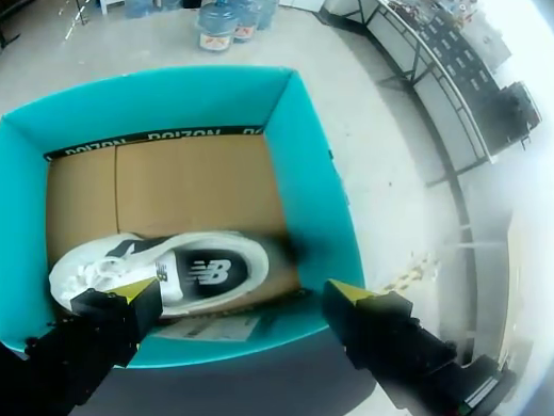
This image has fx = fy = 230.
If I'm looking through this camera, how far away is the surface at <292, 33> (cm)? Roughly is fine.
172 cm.
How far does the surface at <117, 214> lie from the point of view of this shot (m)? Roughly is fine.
0.27 m.
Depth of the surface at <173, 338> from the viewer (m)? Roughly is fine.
0.18 m.
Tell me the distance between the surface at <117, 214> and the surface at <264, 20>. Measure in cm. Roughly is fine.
205 cm.
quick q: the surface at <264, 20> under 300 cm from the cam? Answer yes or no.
Yes.
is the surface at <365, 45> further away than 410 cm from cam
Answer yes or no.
No.
